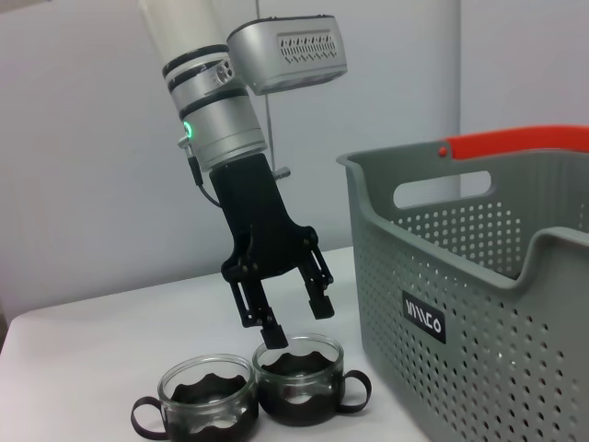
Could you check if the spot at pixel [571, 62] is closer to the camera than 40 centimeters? no
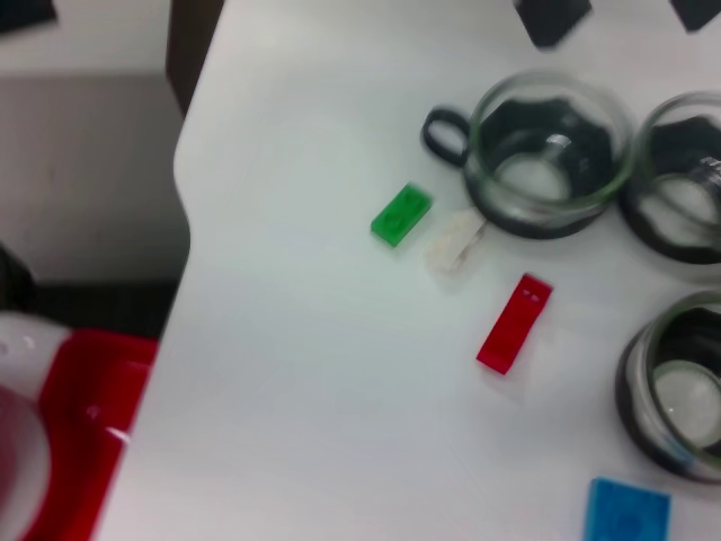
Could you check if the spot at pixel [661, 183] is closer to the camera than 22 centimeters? no
